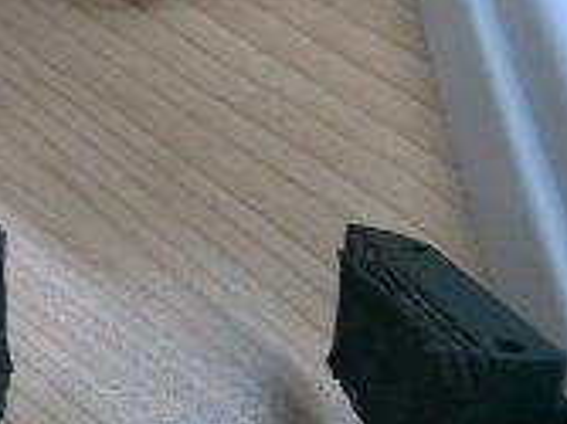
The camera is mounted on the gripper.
the surface at (212, 208) camera range:
14 cm.
depth to the surface at (320, 249):
14 cm.
more distant: the surface at (100, 354) or the surface at (86, 164):
The surface at (86, 164).
distance from camera to the surface at (293, 408):
12 cm.
depth reading for the surface at (32, 113):
14 cm.
range the surface at (293, 408) to the surface at (320, 249):
3 cm.
depth of the surface at (18, 28):
15 cm.
